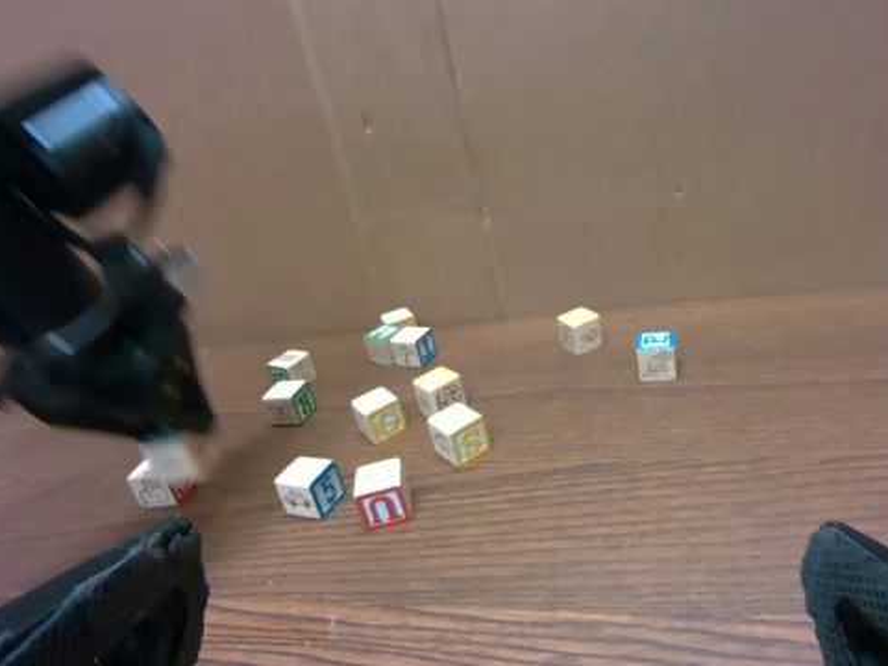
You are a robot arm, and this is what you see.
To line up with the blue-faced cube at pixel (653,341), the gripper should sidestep right.
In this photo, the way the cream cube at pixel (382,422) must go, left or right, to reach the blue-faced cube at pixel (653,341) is right.
